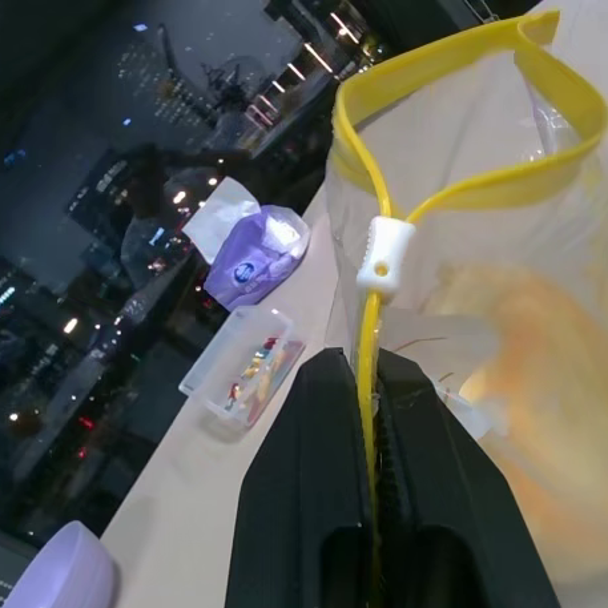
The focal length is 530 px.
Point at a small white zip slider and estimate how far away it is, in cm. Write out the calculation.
Pixel: (389, 236)
Edges: (375, 290), (394, 219)
Apparent size = √((394 − 375)² + (290 − 219)²) = 73 px
True size ≈ 1.2 cm
Depth = focal length × true size ÷ apparent size = 530 × 1.2 ÷ 73 = 8.7 cm
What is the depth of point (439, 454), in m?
0.065
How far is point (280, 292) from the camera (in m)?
0.578
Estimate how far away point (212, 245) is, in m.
0.655
